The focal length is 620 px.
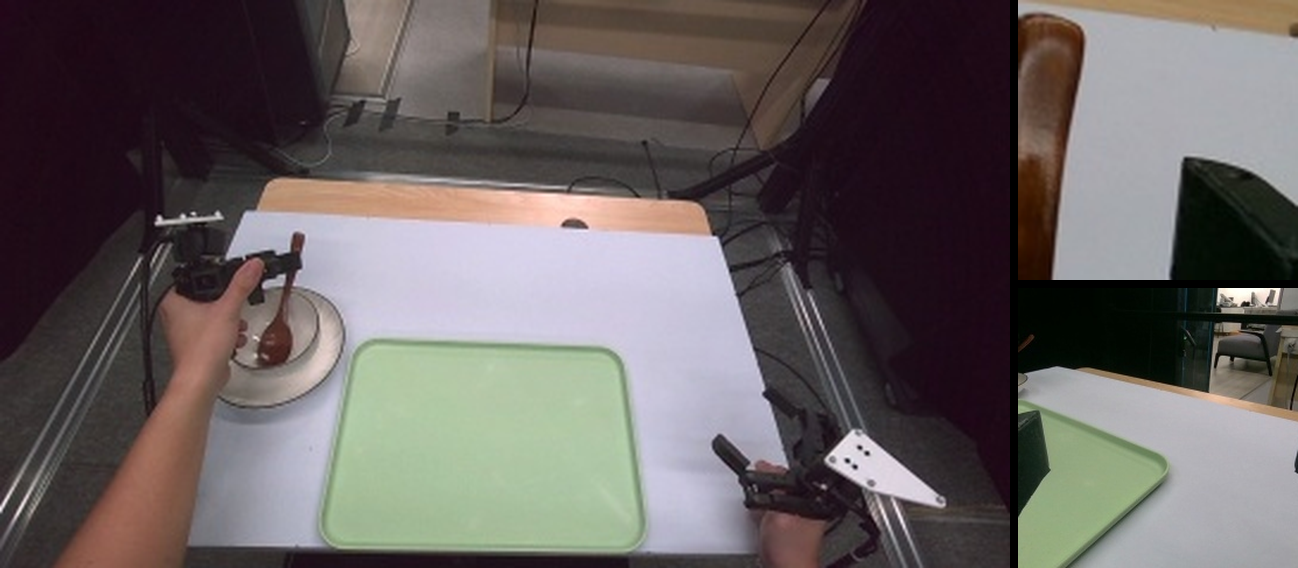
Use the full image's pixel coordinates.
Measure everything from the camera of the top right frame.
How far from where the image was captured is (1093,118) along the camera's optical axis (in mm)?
298

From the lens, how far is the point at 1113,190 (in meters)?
0.28

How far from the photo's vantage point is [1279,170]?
36.8 cm

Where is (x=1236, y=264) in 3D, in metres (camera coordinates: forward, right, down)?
(0.093, 0.011, 0.018)

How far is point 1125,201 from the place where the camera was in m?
0.28

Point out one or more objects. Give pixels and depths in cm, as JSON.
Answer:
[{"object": "spoon handle", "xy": [1025, 235], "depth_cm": 10.6}]

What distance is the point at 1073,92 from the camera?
0.374 feet

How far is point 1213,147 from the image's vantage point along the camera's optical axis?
344mm

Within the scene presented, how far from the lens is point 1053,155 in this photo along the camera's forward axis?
110 mm

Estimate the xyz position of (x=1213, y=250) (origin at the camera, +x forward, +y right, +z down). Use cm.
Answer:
(9.9, 0.8, 1.7)

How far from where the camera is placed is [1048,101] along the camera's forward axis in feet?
0.36
